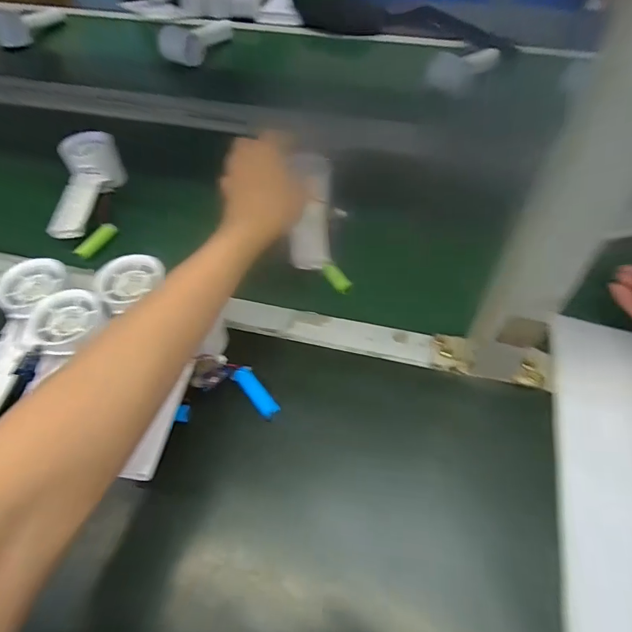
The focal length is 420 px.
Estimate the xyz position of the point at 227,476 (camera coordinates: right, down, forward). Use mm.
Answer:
(-116, 210, 548)

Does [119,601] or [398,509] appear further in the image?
[398,509]

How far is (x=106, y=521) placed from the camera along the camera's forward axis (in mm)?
414

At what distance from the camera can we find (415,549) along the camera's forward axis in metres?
0.581

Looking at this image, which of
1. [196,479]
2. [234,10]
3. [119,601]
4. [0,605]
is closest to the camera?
[0,605]

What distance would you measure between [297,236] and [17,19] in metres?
0.890

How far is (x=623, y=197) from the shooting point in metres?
0.508

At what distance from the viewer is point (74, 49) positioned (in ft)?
3.267

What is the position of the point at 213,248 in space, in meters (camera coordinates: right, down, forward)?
(-0.075, -0.049, 0.306)

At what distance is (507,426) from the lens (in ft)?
1.914

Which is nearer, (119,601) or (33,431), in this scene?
(33,431)

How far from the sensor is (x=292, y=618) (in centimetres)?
52.9

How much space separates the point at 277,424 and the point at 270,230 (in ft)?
1.132

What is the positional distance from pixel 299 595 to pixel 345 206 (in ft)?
1.821

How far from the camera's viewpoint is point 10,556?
188mm

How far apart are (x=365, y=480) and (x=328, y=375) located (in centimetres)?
16.2

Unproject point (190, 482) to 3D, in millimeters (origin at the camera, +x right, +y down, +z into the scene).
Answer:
(-153, 202, 510)

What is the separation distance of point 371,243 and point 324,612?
0.523m

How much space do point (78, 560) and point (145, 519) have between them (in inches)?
3.30

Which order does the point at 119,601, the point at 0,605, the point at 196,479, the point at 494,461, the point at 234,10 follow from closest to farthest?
the point at 0,605 → the point at 119,601 → the point at 196,479 → the point at 494,461 → the point at 234,10

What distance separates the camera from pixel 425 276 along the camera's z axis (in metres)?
0.654

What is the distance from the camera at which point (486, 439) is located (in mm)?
593

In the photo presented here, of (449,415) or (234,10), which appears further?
(234,10)
